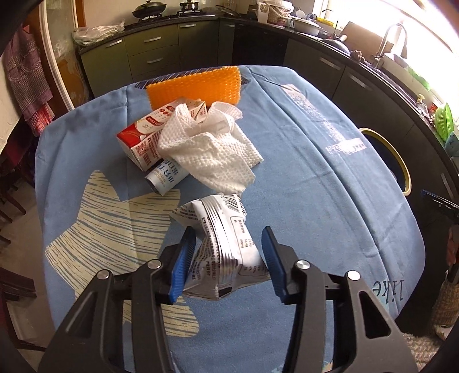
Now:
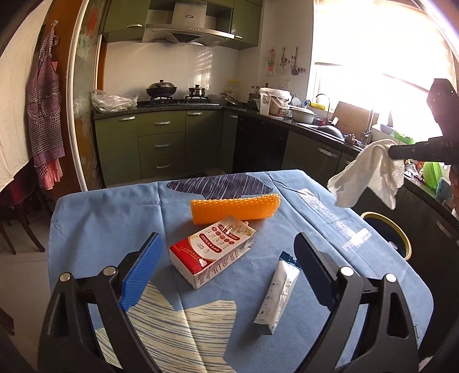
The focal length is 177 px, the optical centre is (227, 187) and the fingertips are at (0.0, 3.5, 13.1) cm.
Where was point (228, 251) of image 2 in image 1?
[167, 121]
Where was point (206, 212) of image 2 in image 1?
[159, 95]
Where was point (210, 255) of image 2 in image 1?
[151, 130]
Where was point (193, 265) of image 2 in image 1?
[133, 141]
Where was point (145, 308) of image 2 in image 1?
[96, 203]
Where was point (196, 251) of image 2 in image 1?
[139, 130]
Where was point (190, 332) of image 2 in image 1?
[130, 224]
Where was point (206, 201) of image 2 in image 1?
[160, 83]
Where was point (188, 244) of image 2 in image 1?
[133, 128]
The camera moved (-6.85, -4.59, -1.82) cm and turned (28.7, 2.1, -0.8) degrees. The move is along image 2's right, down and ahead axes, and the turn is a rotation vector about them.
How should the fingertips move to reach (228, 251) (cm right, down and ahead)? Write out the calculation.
Match in image 1: (167, 121)
Lens distortion: small
Without the rotation = (167, 121) rotated by (-28.7, -2.1, 0.8) degrees = (163, 212)
Disparity in x = 163 - 228 = -65 px
Pixels from centre = 163 - 227 = -64 px
Depth = (focal length * move right - pixels from centre * move ahead) / disparity = (177 * (-6.85) - (-64) * (-1.82)) / (-65) = (-1212.45 - 116.48) / (-65) = -1328.93 / (-65) = 20.4 cm
Right of the camera ≈ 0.0 cm
Down from the camera ≈ 7.7 cm
Offset = (right, down, depth) - fingertips = (0.0, 7.7, 20.4) - (0.0, 3.5, 13.1) = (0.0, 4.2, 7.3) cm
Between the fingers? no
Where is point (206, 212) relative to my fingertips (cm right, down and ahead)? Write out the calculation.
Match in image 1: (159, 95)
Lens distortion: too large to triangulate
Depth by eye ≈ 26.7 cm
Right of the camera ≈ -3.3 cm
Down from the camera ≈ 3.7 cm
Offset = (right, down, depth) - fingertips = (-3.3, 3.7, 26.7) - (0.0, 3.5, 13.1) = (-3.3, 0.2, 13.6) cm
Between the fingers? no
